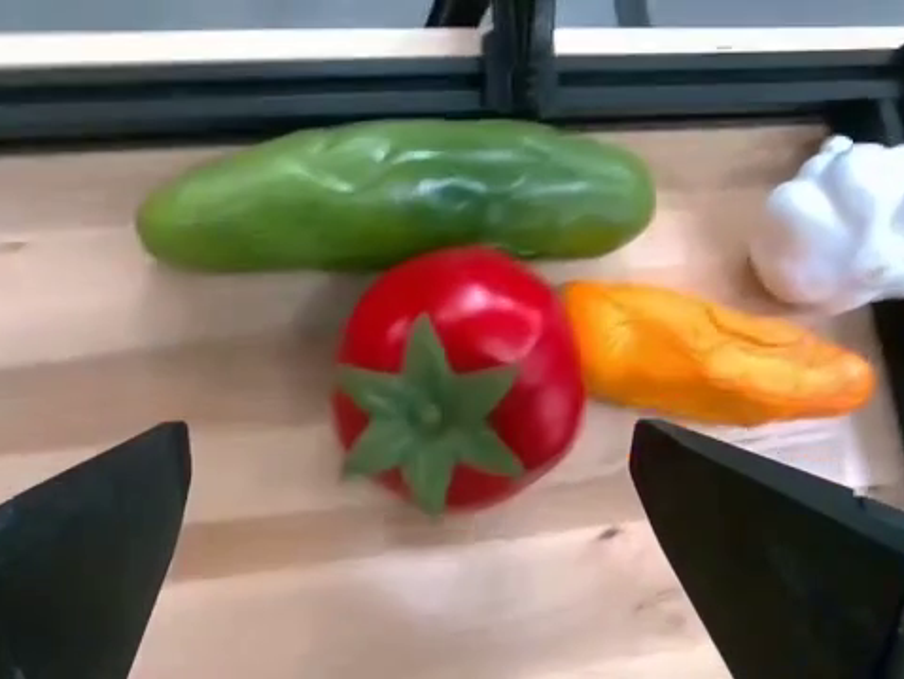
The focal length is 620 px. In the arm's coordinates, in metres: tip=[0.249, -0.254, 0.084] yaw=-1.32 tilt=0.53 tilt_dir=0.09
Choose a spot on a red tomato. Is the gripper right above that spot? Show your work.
Red tomato: pixel (456, 434)
Spot straight below the gripper: (396, 445)
Gap right in the image ≈ 0.013 m
Gap up in the image ≈ 0.003 m
Image right, in the arm's axes = (cos(yaw), sin(yaw)) = (cos(-1.32), sin(-1.32)) = (0.248, -0.969)
Image up, in the arm's axes = (-sin(yaw), cos(yaw)) = (0.969, 0.248)
Move = gap right × image right + gap up × image up = 0.013 × (0.248, -0.969) + 0.003 × (0.969, 0.248) = (0.006, -0.012) m
New position = tip + move = (0.249, -0.254) + (0.006, -0.012) = (0.255, -0.266) m
Distance to move = √(0.006² + (-0.012)²) = 0.013 m
Lined up (within 0.02 m)? 0.013 < 0.02, so yes
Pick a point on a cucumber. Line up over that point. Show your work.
Cucumber: pixel (347, 197)
Spot straight below the gripper: (396, 445)
Gap right in the image ≈ -0.011 m
Gap up in the image ≈ 0.069 m
Image right, in the arm's axes = (cos(yaw), sin(yaw)) = (cos(-1.32), sin(-1.32)) = (0.248, -0.969)
Image up, in the arm's axes = (-sin(yaw), cos(yaw)) = (0.969, 0.248)
Move = gap right × image right + gap up × image up = -0.011 × (0.248, -0.969) + 0.069 × (0.969, 0.248) = (0.064, 0.028) m
New position = tip + move = (0.249, -0.254) + (0.064, 0.028) = (0.313, -0.226) m
Distance to move = √(0.064² + 0.028²) = 0.070 m
Lined up already (within 0.02 m)? 0.070 ≥ 0.02, so no
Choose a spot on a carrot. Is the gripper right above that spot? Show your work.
Carrot: pixel (704, 362)
Spot straight below the gripper: (396, 445)
Gap right in the image ≈ 0.098 m
Gap up in the image ≈ 0.025 m
Image right, in the arm's axes = (cos(yaw), sin(yaw)) = (cos(-1.32), sin(-1.32)) = (0.248, -0.969)
Image up, in the arm's axes = (-sin(yaw), cos(yaw)) = (0.969, 0.248)
Move = gap right × image right + gap up × image up = 0.098 × (0.248, -0.969) + 0.025 × (0.969, 0.248) = (0.049, -0.089) m
New position = tip + move = (0.249, -0.254) + (0.049, -0.089) = (0.298, -0.343) m
Distance to move = √(0.049² + (-0.089)²) = 0.102 m
Lined up (within 0.02 m)? 0.102 ≥ 0.02, so no
